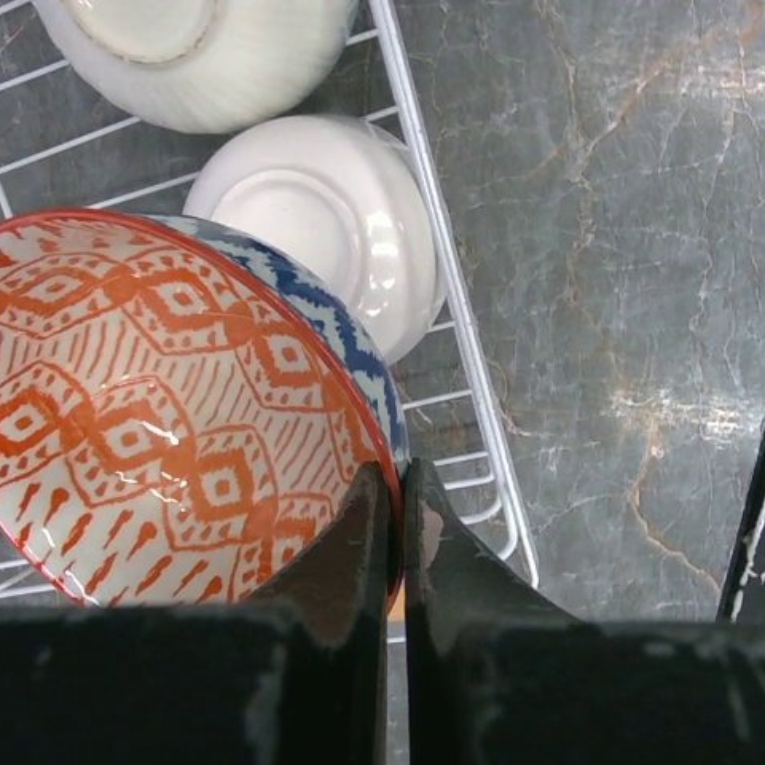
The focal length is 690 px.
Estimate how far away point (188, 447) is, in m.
0.20
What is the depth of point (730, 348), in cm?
29.5
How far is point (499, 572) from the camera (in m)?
0.09
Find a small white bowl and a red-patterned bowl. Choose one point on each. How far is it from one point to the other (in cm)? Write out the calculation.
Small white bowl: at (305, 184), depth ≈ 23.6 cm
Red-patterned bowl: at (160, 426), depth ≈ 19.3 cm
Gap in the image plane ≈ 8.7 cm
Depth gap = 23.6 - 19.3 = 4.3 cm
Total distance = √(gap in the image plane² + depth gap²) = √(8.7² + 4.3²) = 9.7 cm
